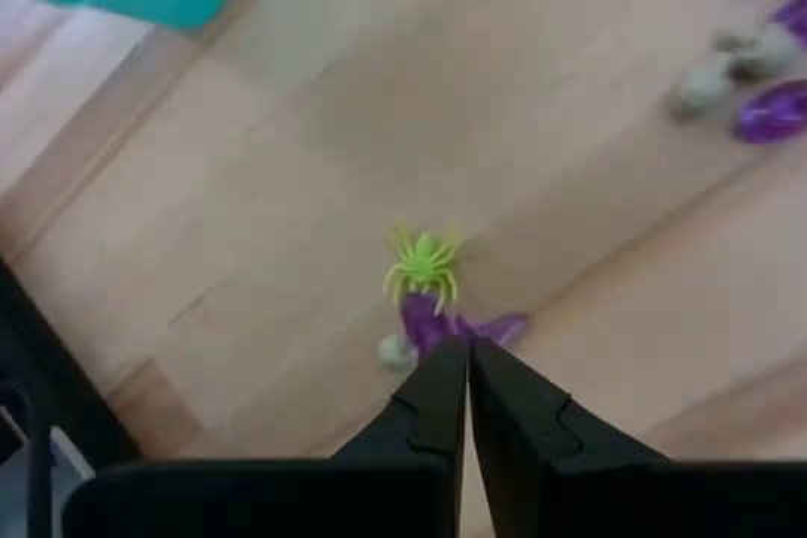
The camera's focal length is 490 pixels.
To keep clear of the purple trinket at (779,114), which way should the gripper head, left or right, from the camera's view? Answer: left
A gripper sweeps horizontally across the image from the left edge to the right edge. Which does it pass first, the purple trinket or the yellow-green spider? Answer: the yellow-green spider
In OpenGL-style texture coordinates with v = 0 at the bottom of the image, which has the greater v, the yellow-green spider or the purple trinket? Answer: the purple trinket
